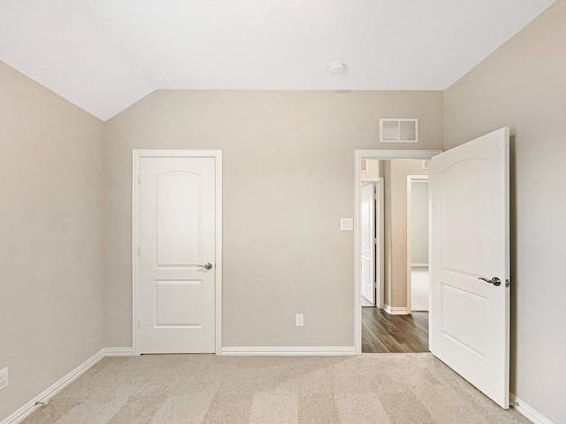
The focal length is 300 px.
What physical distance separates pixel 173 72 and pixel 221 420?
2837 millimetres

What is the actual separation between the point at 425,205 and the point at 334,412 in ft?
26.9

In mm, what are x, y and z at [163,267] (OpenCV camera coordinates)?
(-1213, 561, 3046)

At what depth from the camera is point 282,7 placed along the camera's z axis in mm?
1939

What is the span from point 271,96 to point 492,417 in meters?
3.18

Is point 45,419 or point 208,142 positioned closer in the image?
point 45,419

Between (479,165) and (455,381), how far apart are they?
1.79m

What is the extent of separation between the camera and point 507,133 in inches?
84.0

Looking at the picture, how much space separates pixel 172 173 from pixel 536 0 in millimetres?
3073

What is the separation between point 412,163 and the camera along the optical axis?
14.9ft

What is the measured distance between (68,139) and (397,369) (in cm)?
352

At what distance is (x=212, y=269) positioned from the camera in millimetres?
3044

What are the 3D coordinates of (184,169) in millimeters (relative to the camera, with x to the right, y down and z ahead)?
(-994, -433, 3047)

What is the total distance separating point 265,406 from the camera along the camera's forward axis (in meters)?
2.19

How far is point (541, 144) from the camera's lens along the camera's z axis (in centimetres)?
199

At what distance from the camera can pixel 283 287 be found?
10.0 feet

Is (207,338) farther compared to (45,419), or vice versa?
(207,338)

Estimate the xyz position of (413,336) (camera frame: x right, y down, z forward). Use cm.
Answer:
(154, 147, 358)

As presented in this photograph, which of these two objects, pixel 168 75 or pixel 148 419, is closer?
pixel 148 419

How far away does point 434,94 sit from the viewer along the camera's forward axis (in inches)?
122

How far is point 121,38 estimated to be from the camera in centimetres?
223
